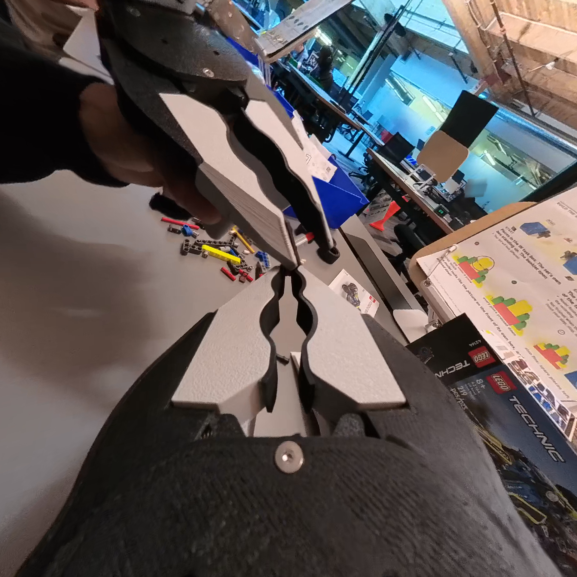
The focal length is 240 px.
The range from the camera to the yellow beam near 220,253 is 13 in.
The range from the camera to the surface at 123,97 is 4 in.
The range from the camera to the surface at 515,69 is 185 in.
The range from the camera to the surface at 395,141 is 157 in.
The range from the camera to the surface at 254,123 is 5 in.
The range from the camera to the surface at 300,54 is 145 in.
